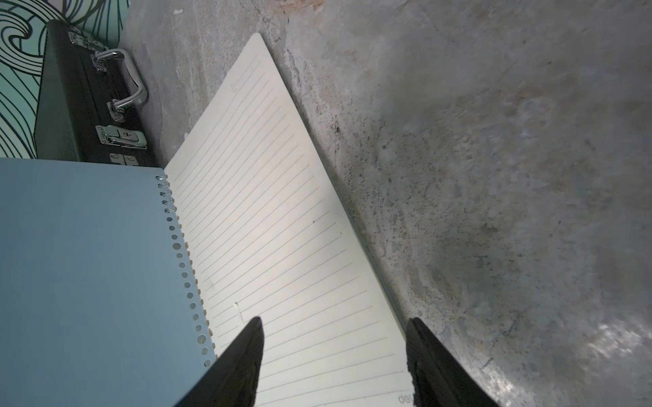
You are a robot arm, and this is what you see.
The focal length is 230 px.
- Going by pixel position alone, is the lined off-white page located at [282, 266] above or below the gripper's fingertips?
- above
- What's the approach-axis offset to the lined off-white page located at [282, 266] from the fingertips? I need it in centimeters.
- roughly 7 centimeters
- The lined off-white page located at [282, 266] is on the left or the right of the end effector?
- left
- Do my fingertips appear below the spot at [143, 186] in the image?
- yes
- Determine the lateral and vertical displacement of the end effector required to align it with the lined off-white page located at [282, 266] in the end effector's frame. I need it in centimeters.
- left: 4 centimeters, down: 3 centimeters
